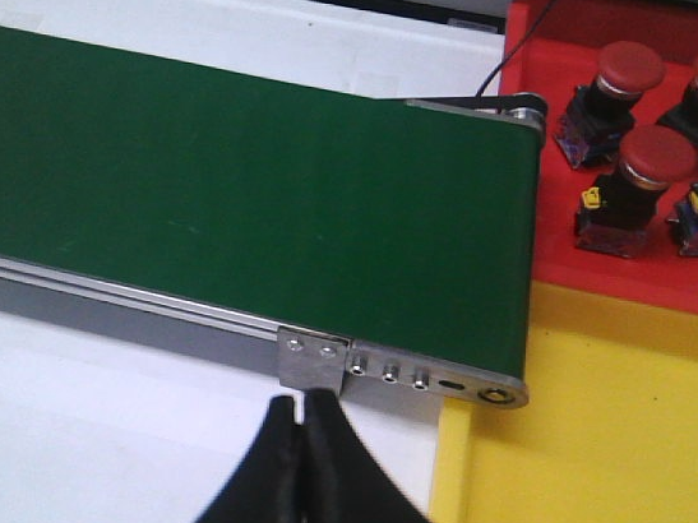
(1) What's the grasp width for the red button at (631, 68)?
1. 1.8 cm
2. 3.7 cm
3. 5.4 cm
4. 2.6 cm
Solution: 2
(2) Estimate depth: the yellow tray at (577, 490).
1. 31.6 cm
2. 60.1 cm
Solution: 1
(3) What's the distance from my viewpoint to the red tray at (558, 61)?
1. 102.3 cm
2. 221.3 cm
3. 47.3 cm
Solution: 3
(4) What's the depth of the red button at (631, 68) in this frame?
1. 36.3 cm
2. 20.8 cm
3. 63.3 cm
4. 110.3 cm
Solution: 1
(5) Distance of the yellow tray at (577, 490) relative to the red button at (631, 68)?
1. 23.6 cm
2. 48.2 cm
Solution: 1
